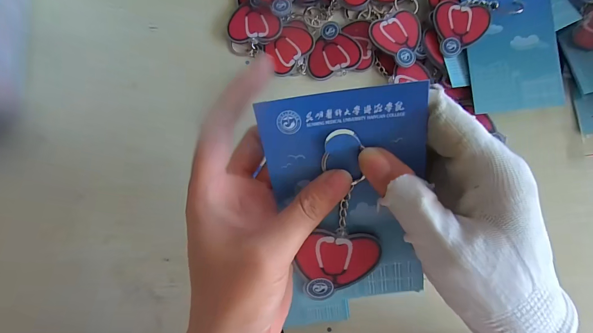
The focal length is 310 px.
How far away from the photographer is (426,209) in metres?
0.13

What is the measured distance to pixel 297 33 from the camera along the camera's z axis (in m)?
0.29

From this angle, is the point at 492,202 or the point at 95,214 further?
the point at 95,214

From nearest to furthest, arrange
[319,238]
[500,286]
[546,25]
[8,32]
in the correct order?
[500,286]
[319,238]
[8,32]
[546,25]

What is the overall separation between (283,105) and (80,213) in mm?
221

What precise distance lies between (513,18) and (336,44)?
169 millimetres

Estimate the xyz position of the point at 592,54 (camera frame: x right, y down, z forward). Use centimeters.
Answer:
(29.3, -11.1, 30.4)

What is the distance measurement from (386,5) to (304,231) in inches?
10.65

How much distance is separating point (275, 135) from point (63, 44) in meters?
0.31

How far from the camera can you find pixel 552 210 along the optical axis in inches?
11.70

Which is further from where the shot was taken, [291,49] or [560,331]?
[291,49]

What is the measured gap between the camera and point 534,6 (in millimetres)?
291

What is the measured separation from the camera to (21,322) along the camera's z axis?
0.37 meters

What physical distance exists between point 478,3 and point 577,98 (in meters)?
0.14

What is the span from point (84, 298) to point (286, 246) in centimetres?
23.0

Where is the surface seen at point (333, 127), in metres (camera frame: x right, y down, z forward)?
(0.018, -0.019, 0.150)

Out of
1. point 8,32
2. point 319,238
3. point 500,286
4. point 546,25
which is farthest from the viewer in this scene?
point 546,25

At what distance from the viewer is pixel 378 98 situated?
0.14 m

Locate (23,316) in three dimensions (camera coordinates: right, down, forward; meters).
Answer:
(-0.331, 0.182, 0.372)

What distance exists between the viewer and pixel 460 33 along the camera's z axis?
0.29 m

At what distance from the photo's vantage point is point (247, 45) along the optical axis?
29.6 centimetres

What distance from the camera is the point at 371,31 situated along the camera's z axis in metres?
0.29

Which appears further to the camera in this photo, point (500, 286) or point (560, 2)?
point (560, 2)
